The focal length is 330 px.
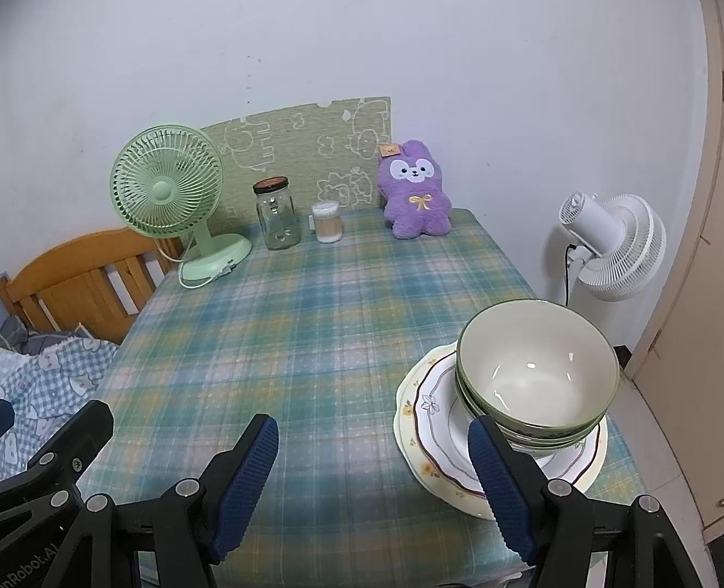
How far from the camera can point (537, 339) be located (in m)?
0.252

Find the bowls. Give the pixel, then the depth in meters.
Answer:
(536, 375), 0.246 meters

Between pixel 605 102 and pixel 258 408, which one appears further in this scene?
pixel 605 102

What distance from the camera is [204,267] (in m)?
0.628

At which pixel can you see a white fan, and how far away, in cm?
(613, 243), 61.0 cm

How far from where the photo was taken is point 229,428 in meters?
0.335

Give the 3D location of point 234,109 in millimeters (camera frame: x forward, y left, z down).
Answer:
(620, 280, -413)

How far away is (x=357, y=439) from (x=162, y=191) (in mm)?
487

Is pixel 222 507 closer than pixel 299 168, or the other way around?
pixel 222 507

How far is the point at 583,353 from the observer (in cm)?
22.4

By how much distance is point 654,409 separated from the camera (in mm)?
914

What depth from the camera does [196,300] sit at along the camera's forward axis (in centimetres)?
56.1

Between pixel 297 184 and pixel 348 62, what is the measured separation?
0.305 meters

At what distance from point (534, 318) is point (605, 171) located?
79.9cm

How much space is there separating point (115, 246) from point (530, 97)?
43.91 inches

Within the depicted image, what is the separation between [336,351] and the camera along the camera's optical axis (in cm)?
42.2

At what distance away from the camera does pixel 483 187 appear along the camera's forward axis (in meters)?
0.758

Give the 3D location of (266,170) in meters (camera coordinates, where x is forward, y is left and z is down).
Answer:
(0.713, 0.218, -0.288)

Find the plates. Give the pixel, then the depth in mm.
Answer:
(428, 424), 265 mm

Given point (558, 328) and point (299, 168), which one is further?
point (299, 168)
